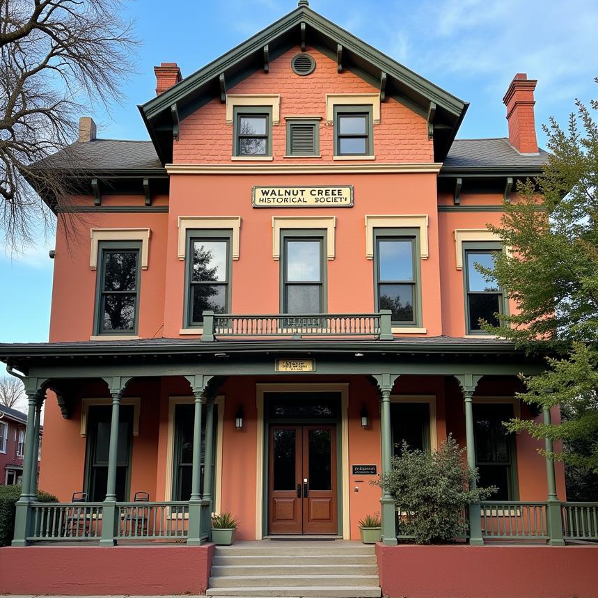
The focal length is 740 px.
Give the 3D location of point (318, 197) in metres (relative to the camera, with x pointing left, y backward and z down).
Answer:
(-0.42, -16.03, -2.22)

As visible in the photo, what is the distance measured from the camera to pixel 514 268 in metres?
12.6

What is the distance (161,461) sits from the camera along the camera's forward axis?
14.8 meters

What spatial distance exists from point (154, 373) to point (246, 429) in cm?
244

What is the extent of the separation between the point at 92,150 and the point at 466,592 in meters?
13.6

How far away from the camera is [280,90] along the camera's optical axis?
16652 mm

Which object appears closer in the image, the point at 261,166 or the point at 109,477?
the point at 109,477

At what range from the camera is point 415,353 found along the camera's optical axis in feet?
44.6

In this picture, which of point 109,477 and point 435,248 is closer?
point 109,477

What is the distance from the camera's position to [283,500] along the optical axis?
1506 centimetres

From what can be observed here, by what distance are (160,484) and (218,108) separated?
8254 mm

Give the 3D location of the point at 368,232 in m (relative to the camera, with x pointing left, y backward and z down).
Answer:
(-1.50, -15.82, -1.42)

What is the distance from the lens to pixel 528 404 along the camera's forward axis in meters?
14.6

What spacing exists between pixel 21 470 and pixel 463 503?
46540mm

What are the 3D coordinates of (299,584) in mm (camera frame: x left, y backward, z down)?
(0, -12455, 4790)

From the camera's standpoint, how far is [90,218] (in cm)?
1682

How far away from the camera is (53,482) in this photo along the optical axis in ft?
51.4

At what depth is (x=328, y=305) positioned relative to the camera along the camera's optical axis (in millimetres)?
15533

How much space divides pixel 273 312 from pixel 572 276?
20.4ft

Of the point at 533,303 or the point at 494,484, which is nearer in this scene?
the point at 533,303

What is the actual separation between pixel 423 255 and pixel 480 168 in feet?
8.13
